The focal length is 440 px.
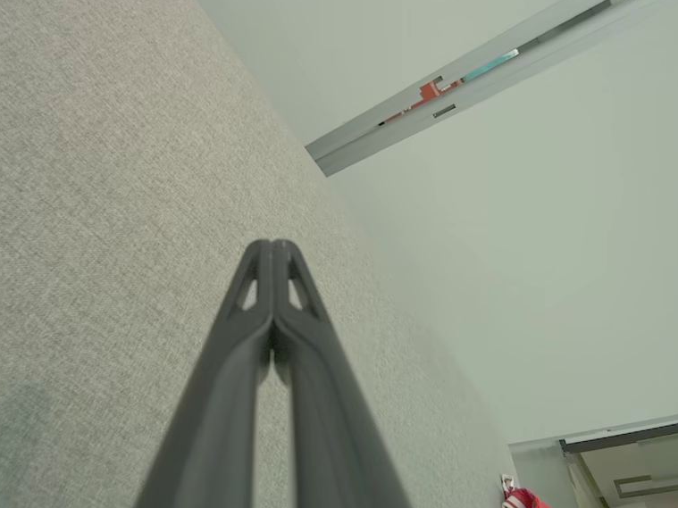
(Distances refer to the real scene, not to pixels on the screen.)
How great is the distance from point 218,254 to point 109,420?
0.354 ft

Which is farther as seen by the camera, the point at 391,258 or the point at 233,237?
the point at 391,258

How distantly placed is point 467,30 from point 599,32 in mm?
179

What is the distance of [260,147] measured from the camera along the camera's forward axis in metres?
0.335

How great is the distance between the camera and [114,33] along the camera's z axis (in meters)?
0.228

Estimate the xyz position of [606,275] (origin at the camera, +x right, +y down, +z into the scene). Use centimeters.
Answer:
(50.6, 3.9, 92.6)

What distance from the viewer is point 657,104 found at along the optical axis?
71.6cm

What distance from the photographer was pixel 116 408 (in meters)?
0.159

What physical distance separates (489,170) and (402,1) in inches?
12.59

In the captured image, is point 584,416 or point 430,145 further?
point 584,416

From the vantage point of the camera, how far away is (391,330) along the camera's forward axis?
17.11 inches

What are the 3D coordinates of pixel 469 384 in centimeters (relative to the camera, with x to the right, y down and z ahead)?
(17.9, 18.2, 65.8)

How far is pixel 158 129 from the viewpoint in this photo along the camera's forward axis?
23.1 centimetres

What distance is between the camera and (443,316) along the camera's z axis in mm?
1021

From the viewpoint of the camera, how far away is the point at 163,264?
20.1 centimetres

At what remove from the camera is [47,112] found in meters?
0.170

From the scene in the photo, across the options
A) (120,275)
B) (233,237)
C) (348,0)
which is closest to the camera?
(120,275)

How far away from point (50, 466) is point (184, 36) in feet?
0.947

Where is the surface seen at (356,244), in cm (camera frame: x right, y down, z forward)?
(1.7, -1.0, 44.8)

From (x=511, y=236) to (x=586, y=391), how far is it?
1.742 feet

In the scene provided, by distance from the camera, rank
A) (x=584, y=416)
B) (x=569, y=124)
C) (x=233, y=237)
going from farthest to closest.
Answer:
(x=584, y=416) → (x=569, y=124) → (x=233, y=237)

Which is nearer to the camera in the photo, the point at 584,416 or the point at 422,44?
the point at 422,44

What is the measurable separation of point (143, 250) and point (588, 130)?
0.755 metres
